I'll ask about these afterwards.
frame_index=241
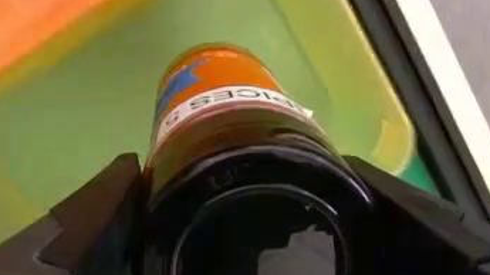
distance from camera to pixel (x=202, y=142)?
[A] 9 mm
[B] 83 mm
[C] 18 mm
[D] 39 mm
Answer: [B]
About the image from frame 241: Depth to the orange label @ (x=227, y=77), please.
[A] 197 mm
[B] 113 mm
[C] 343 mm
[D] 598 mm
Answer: [B]
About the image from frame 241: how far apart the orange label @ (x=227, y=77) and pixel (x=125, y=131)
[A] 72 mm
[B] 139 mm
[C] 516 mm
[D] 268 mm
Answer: [B]
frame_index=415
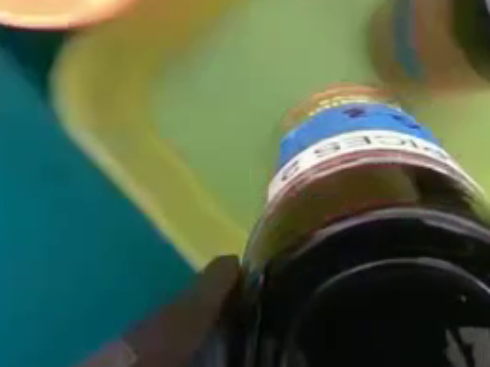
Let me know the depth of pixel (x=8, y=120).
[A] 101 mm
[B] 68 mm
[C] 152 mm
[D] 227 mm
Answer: [D]
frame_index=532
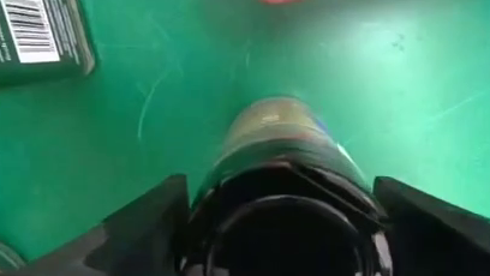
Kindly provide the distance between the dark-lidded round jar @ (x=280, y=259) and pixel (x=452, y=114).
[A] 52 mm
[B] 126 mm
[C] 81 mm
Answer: [B]
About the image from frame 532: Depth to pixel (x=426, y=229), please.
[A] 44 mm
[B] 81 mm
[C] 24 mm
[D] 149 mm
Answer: [B]
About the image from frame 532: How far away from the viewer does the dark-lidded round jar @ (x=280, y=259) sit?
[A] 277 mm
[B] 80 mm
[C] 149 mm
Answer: [B]
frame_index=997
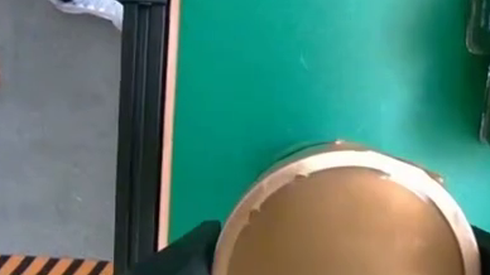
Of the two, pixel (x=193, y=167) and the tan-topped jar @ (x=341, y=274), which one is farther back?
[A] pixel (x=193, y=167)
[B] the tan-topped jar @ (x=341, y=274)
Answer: [A]
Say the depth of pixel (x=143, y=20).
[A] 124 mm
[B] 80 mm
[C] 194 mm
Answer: [C]
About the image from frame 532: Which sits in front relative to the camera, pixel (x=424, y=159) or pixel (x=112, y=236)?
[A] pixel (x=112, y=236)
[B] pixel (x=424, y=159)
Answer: [A]
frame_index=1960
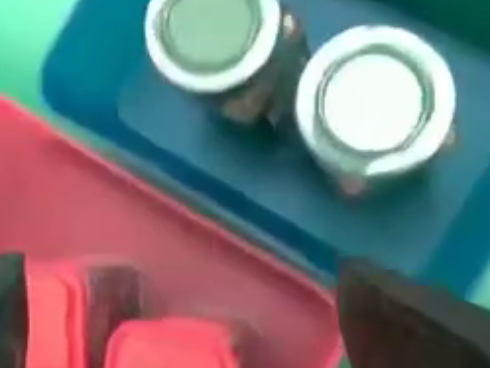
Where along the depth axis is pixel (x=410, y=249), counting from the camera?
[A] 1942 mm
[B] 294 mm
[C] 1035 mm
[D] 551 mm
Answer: [B]
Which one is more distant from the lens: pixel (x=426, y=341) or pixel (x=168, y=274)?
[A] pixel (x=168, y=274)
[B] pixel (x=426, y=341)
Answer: [A]
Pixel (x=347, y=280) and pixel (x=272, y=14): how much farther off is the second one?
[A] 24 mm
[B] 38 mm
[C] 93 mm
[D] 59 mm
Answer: [C]
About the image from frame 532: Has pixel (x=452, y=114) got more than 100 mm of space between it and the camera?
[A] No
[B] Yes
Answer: [B]
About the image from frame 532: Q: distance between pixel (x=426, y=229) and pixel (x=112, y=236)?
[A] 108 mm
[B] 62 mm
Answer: [B]
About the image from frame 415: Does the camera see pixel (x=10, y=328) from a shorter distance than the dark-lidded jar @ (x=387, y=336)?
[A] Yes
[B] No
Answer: [B]
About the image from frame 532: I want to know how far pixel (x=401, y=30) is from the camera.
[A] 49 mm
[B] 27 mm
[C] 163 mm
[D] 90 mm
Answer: [C]
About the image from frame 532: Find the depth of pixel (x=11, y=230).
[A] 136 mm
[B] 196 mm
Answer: [B]
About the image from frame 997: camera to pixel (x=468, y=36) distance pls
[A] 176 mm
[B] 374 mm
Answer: [A]
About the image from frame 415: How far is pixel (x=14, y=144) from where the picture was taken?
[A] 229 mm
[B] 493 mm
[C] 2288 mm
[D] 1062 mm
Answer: [A]
